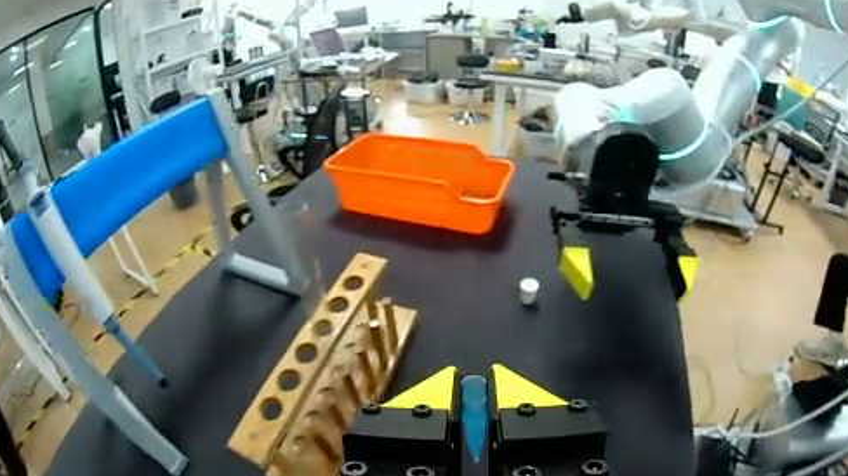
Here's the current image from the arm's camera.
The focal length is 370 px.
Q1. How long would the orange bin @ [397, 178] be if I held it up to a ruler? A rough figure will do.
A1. Approx. 31 cm.

